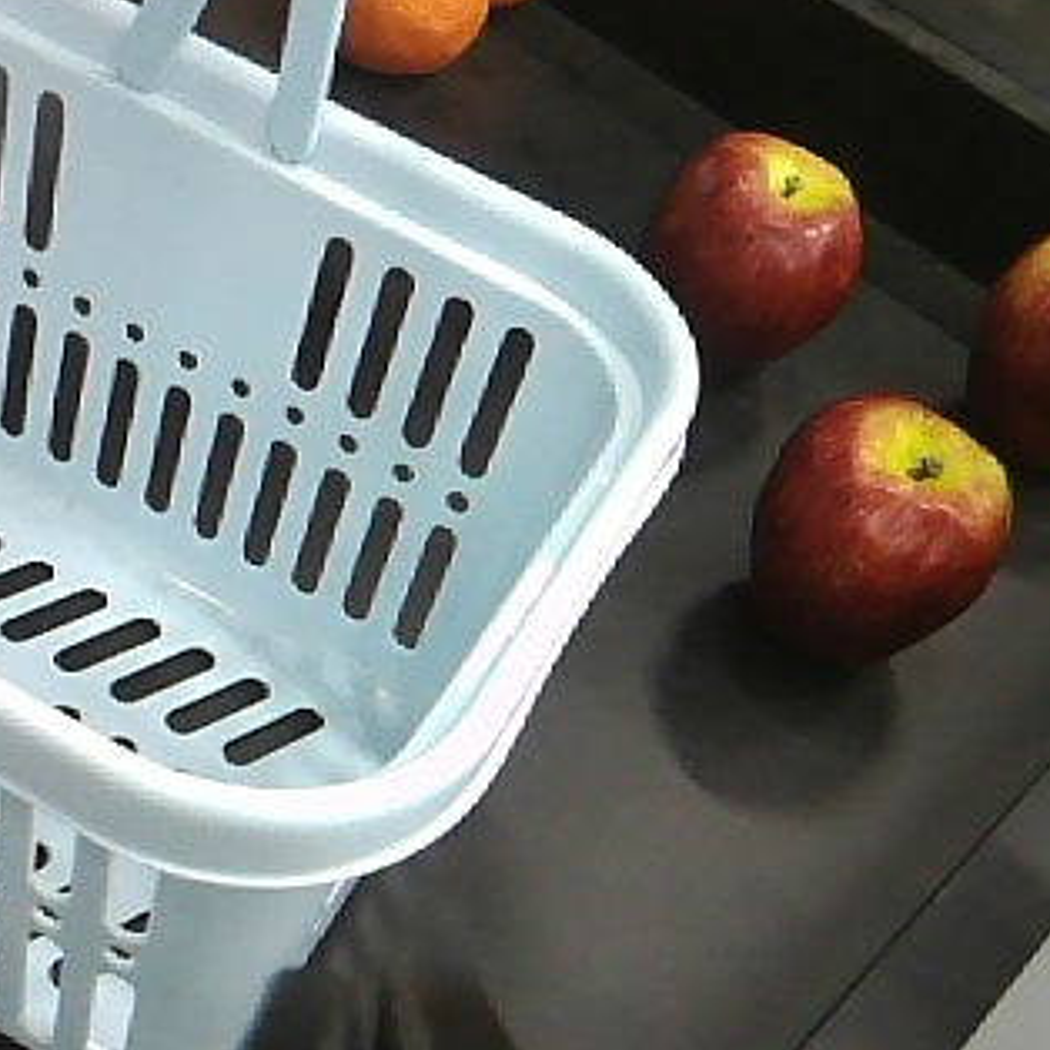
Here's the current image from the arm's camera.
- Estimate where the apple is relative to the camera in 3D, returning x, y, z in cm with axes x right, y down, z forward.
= (14.2, -4.4, 47.0)
